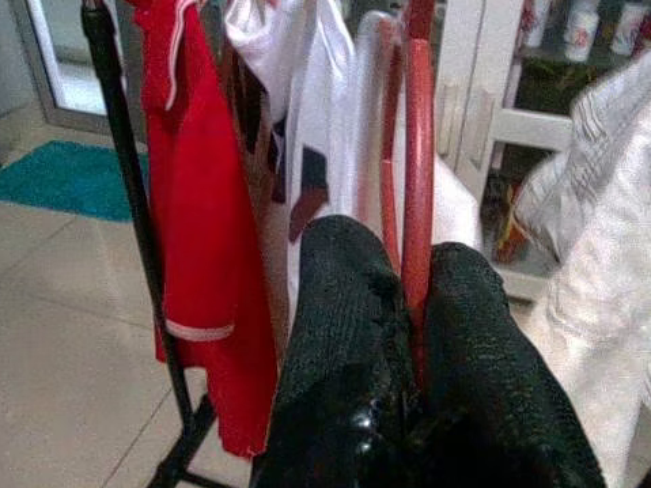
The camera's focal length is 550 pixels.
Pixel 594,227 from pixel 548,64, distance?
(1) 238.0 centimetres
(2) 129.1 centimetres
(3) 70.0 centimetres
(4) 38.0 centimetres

(3)

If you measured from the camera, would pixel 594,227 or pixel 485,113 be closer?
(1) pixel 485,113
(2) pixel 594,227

(2)

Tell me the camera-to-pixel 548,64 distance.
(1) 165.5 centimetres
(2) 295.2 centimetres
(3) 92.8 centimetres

(3)

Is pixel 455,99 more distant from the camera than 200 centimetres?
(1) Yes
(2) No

(2)

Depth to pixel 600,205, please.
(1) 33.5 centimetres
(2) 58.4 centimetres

(1)

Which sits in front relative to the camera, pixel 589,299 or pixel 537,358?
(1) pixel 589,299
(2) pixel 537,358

(2)

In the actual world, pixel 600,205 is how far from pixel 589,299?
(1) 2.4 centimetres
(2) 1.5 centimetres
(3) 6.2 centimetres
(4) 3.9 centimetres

(3)

